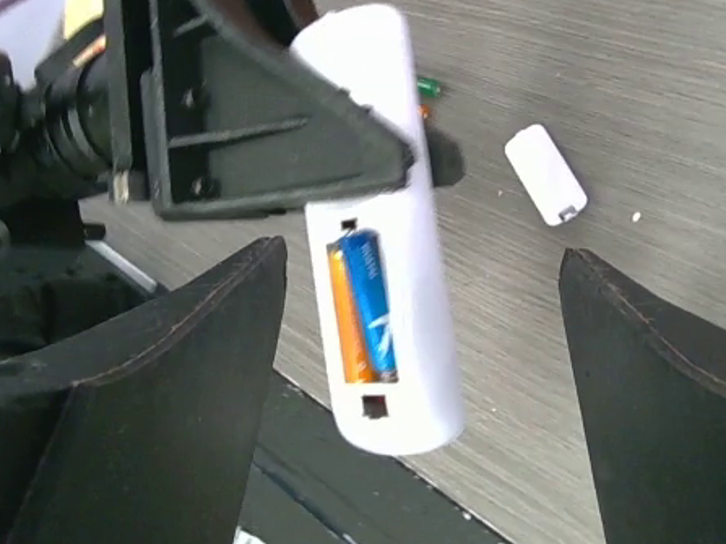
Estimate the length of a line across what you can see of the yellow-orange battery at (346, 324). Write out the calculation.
Real size: about 3.9 cm
Opposite edges: (328, 258), (362, 382)
Apparent size = sqrt((362 - 328)^2 + (382 - 258)^2) = 129 px
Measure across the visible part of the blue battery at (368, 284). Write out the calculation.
Real size: about 4.6 cm
Opposite edges: (355, 231), (392, 380)
Apparent size = sqrt((392 - 355)^2 + (380 - 231)^2) = 154 px
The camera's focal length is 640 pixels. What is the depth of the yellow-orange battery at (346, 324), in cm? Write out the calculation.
Depth = focal length * real size / apparent size = 640 * 3.9 / 129 = 19.3 cm
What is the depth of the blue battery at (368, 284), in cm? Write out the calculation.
Depth = focal length * real size / apparent size = 640 * 4.6 / 154 = 19.1 cm
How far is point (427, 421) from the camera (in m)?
0.19
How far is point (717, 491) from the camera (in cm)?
7.0
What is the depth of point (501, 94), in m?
0.39
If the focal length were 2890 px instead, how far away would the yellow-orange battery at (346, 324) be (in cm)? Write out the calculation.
Depth = focal length * real size / apparent size = 2890 * 3.9 / 129 = 87.4 cm
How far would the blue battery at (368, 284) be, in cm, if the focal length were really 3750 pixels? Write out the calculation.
Depth = focal length * real size / apparent size = 3750 * 4.6 / 154 = 112.0 cm
